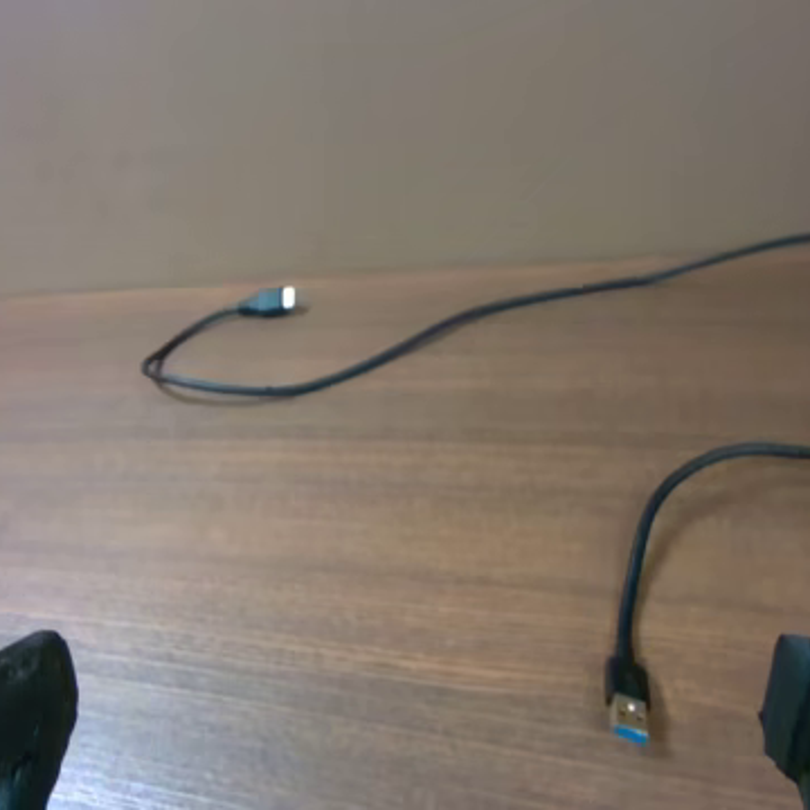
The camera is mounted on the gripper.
**Question:** What's the horizontal offset of the small plug seen at <626, 678> from the tool tip in this view? Report lengths in m.
**Answer:** right: 0.069 meters

**Question:** How far forward must the end effector still travel before its fingertips draw level with the small plug seen at <626, 678>? Report lengths in m.
**Answer:** 0.124 meters

**Question:** From the gripper's perspective, how far above or below its aim is the small plug seen at <626, 678>? Report lengths in m.
**Answer:** down: 0.126 meters

